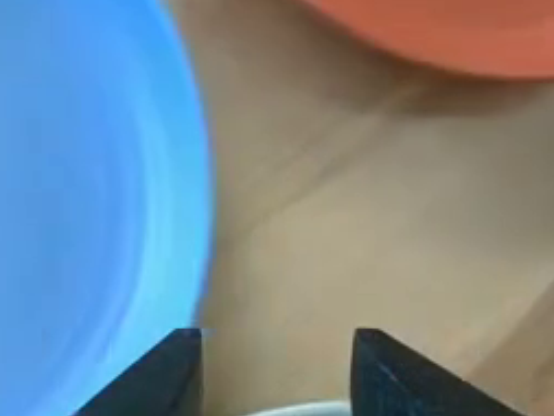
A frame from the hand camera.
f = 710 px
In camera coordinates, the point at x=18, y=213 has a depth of 19.6 cm.
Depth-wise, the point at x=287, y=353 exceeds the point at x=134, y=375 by 12.5 cm.
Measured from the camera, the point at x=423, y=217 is 22.1 cm away.
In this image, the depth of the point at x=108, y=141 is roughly 20.3 cm.
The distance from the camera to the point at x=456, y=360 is 21.9 cm.
